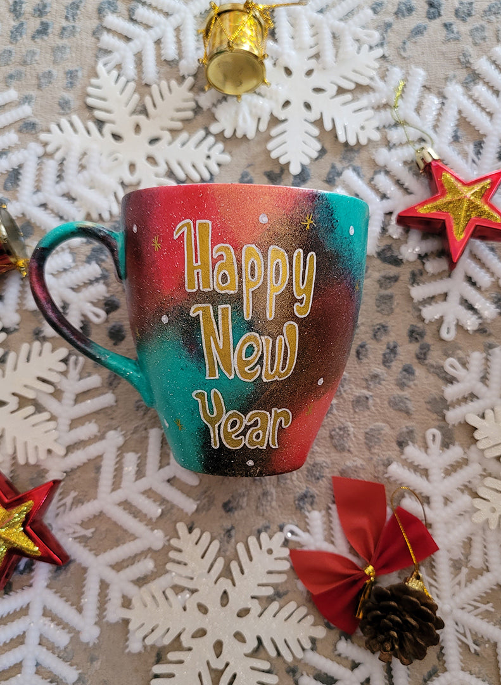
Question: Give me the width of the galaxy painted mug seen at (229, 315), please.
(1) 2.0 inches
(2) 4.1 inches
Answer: 2

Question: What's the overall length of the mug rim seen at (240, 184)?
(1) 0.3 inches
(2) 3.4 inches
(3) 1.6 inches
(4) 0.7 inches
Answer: 2

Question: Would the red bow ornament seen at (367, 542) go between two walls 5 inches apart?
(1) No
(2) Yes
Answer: 2

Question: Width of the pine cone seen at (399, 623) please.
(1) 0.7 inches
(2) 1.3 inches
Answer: 2

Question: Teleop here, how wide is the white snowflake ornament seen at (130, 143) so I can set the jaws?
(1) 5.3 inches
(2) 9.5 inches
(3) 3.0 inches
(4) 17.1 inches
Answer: 3

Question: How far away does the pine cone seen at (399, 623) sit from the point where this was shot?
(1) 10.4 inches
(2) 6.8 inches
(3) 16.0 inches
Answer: 1

